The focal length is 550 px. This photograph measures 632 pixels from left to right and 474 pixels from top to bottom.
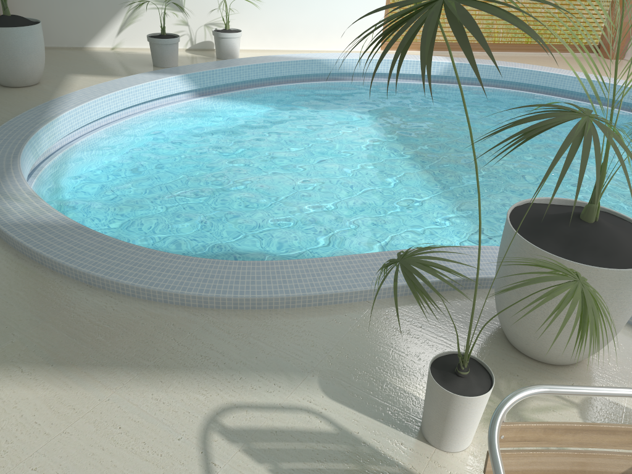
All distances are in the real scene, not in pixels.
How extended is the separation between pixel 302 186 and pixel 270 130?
146 cm

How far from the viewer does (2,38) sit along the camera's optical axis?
5602 millimetres

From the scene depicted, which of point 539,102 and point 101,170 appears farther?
point 539,102

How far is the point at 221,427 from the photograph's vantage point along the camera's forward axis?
2203 mm

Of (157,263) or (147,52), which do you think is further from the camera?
(147,52)

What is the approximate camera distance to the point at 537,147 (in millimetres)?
6050

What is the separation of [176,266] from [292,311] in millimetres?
706

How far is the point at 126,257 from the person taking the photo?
10.1ft

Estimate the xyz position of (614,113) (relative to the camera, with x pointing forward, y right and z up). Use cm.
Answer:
(742, 405, 168)

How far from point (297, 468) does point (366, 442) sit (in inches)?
11.9

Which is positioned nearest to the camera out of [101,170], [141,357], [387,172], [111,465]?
[111,465]

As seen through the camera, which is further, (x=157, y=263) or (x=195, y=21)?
(x=195, y=21)

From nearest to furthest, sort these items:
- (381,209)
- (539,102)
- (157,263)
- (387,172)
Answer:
1. (157,263)
2. (381,209)
3. (387,172)
4. (539,102)

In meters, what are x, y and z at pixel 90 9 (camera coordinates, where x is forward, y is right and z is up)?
(7.52, -3.10, 3.12)

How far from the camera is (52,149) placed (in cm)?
516

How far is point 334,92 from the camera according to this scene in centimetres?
748

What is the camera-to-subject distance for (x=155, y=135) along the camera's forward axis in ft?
18.7

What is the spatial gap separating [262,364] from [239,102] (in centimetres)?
492

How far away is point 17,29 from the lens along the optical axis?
18.5 feet

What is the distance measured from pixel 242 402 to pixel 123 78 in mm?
5050

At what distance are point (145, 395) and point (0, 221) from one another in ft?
5.74

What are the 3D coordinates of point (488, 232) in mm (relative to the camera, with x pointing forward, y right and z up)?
(4284, 1350, 31)

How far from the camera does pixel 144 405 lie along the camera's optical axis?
7.48ft
